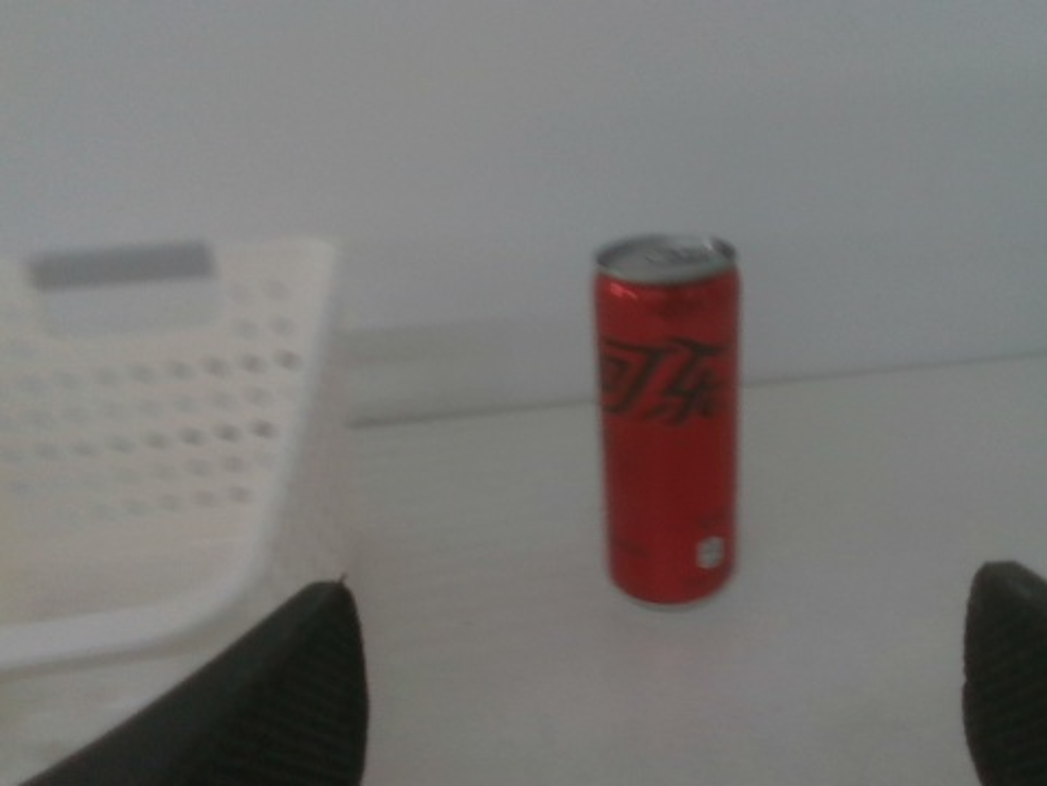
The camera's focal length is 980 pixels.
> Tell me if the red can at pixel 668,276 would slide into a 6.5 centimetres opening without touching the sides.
yes
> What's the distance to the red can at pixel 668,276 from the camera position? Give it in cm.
35.0 centimetres
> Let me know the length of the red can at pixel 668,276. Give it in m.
0.148 metres
